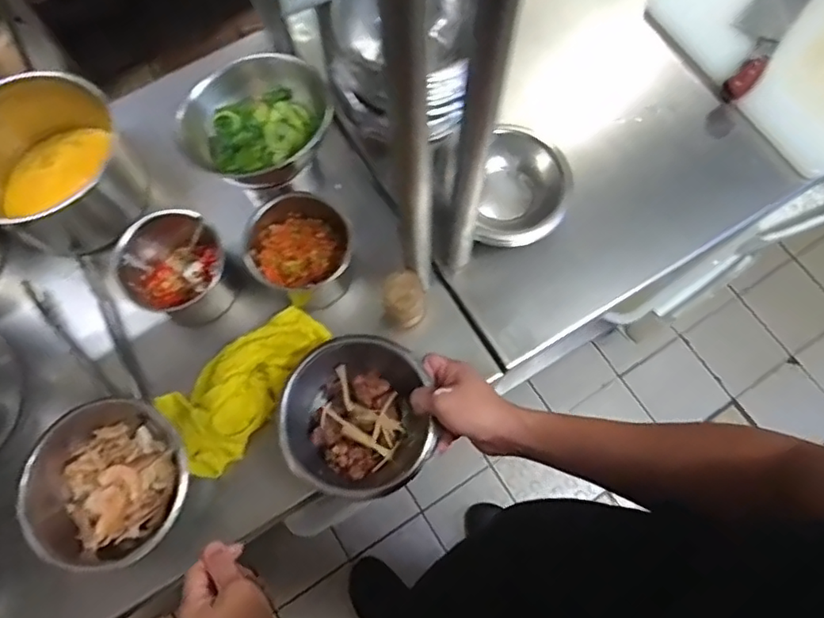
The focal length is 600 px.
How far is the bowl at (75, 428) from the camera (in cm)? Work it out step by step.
Edges: (102, 398), (102, 571)
Real size ≈ 18.5 cm
Apparent size = 571 − 398 = 173 px
Distance from the camera = focal length × real size ÷ apparent size = 600 × 18.5 ÷ 173 = 64.2 cm
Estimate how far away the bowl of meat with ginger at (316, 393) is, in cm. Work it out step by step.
Edges: (358, 334), (358, 500)
Real size ≈ 18.2 cm
Apparent size = 500 − 334 = 166 px
Distance from the camera = focal length × real size ÷ apparent size = 600 × 18.2 ÷ 166 = 65.8 cm
